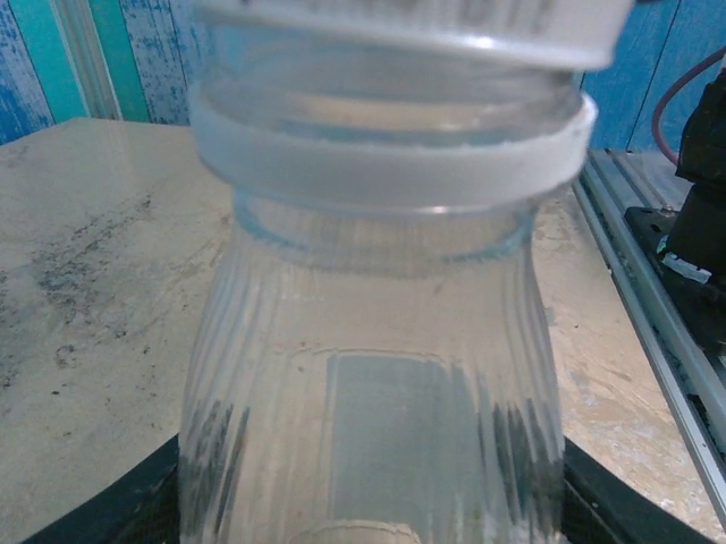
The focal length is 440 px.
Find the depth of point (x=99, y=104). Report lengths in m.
0.704 meters
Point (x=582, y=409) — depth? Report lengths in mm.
243 millimeters
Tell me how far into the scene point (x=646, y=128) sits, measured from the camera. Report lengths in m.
0.583 meters
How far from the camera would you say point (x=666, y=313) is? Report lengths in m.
0.318 meters
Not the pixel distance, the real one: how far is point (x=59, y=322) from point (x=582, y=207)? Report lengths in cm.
48.3 centimeters
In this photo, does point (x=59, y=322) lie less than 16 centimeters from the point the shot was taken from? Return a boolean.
false
